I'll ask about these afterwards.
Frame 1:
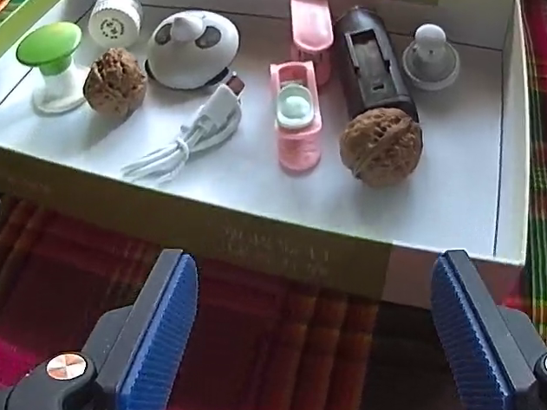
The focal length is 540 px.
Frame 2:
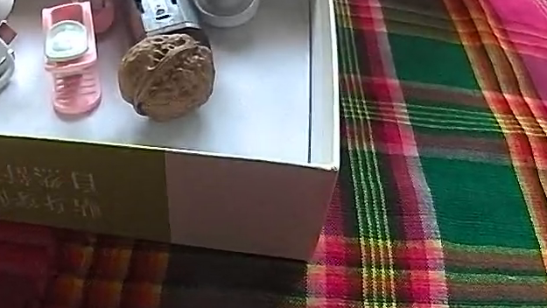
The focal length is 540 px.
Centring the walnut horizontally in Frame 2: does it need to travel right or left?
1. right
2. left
1
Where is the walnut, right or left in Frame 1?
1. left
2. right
2
